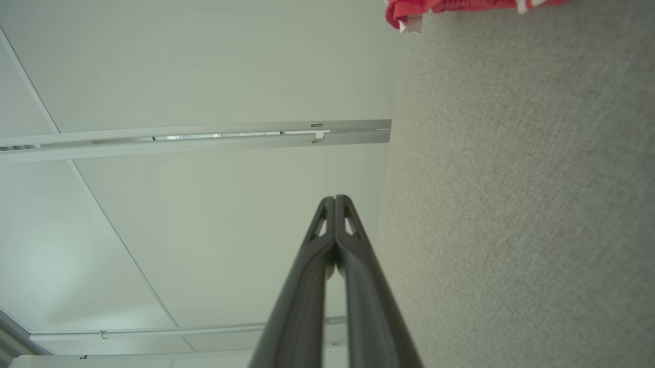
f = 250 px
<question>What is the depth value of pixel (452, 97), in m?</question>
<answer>0.226 m</answer>
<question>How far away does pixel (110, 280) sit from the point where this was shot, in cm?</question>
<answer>92.1 cm</answer>
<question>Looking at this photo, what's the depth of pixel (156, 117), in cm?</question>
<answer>68.7 cm</answer>
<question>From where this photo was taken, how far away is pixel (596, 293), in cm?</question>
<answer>11.6 cm</answer>
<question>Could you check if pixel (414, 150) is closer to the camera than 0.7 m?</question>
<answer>yes</answer>
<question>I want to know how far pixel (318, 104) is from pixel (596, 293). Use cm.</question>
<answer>69.2 cm</answer>
